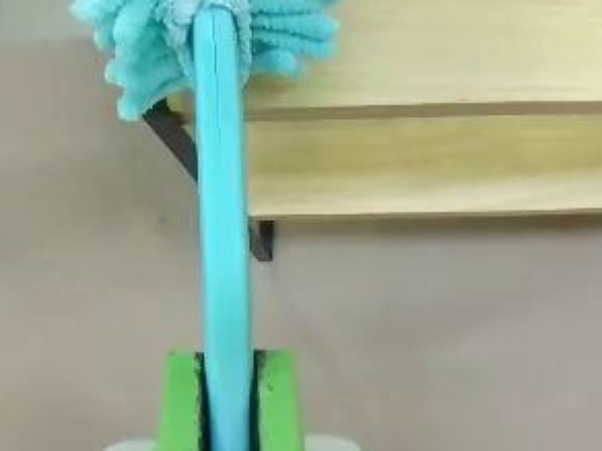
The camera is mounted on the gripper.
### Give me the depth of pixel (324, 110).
~255 millimeters.

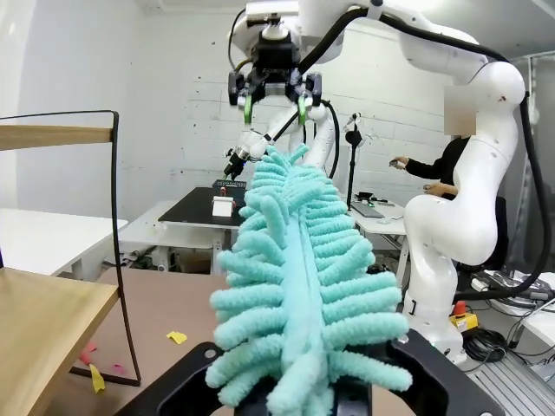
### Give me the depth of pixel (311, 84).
~421 millimeters.

